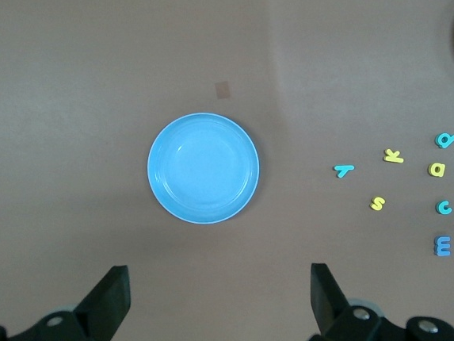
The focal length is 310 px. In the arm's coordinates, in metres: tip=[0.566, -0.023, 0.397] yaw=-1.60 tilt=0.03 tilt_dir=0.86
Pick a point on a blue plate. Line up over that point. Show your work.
Blue plate: at (203, 168)
Going straight down, the gripper lands at: (240, 172)
Gap right in the image ≈ -0.067 m
Gap up in the image ≈ 0.008 m
Image right, in the arm's axes = (cos(yaw), sin(yaw)) = (cos(-1.60), sin(-1.60)) = (-0.029, -1.000)
Image up, in the arm's axes = (-sin(yaw), cos(yaw)) = (1.000, -0.029)
Move = gap right × image right + gap up × image up = -0.067 × (-0.029, -1.000) + 0.008 × (1.000, -0.029) = (0.010, 0.067) m
Target = tip + move = (0.566, -0.023) + (0.010, 0.067) = (0.576, 0.044) m
Length of the move = √(0.010² + 0.067²) = 0.068 m
Lined up already (within 0.02 m)? 0.068 ≥ 0.02, so no
